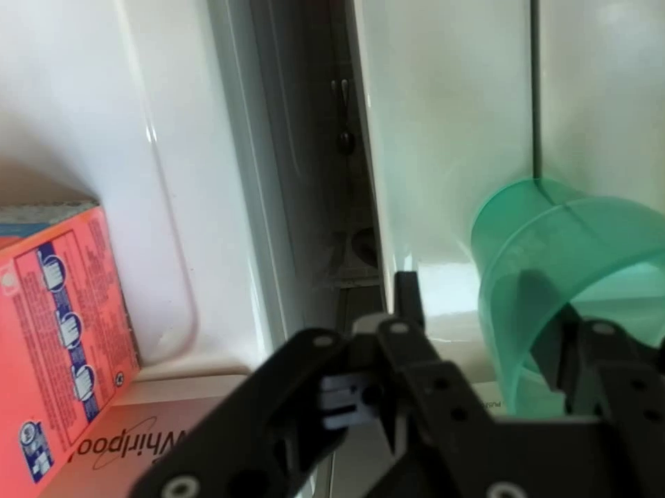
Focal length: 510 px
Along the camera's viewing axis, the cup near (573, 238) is 15.2 cm out.
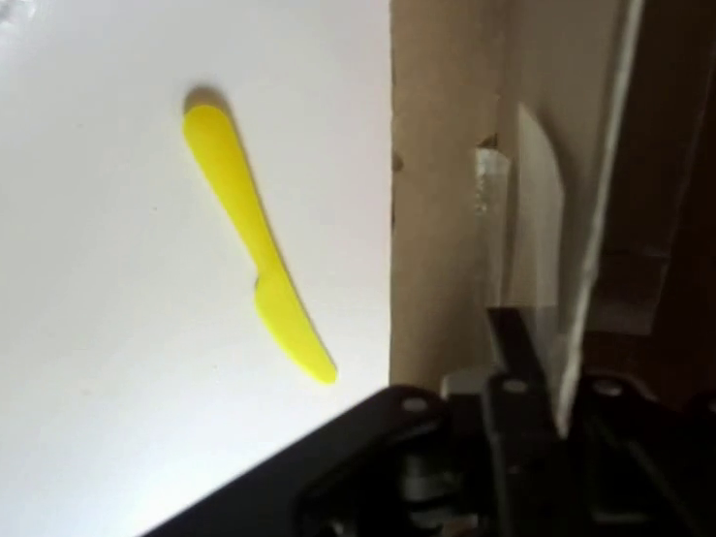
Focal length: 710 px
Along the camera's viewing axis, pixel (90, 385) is 39.2 cm out.
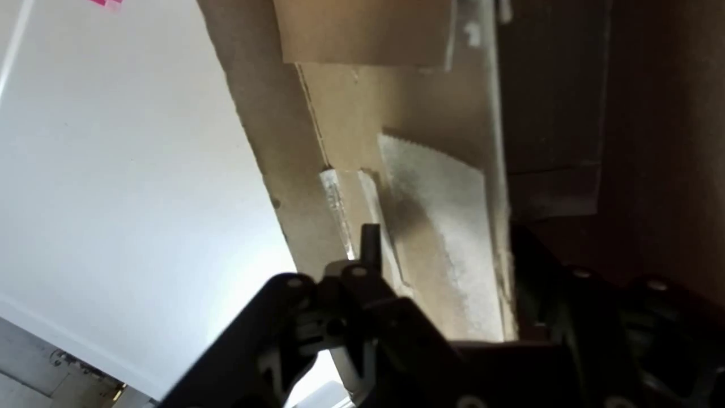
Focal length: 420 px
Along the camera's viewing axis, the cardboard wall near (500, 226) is 11.0 cm out.
